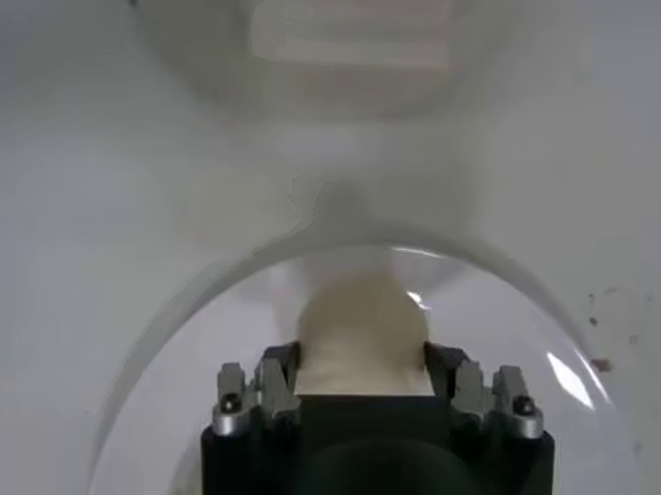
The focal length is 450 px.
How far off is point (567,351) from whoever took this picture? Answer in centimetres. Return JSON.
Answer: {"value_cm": 27.8}
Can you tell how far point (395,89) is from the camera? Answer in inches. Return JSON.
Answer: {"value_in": 12.8}
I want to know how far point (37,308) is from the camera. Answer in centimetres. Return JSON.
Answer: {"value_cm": 26.8}
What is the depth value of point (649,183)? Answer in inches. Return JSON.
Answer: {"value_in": 13.6}
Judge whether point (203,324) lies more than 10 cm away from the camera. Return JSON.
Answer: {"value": true}
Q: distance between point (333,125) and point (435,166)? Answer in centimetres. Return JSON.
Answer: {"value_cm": 8.0}
